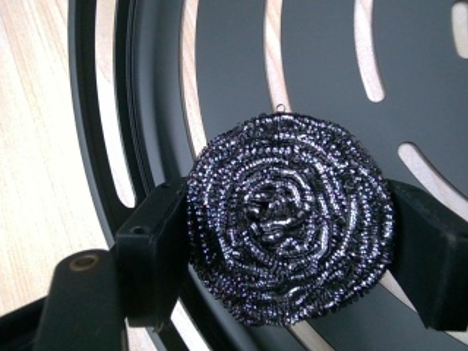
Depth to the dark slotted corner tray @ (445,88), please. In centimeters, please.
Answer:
12.9 cm.
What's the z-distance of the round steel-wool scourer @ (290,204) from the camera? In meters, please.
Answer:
I'd say 0.070 m.
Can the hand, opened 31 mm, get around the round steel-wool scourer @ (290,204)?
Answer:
No.
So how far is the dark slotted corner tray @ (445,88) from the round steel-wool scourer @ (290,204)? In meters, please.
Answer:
I get 0.101 m.
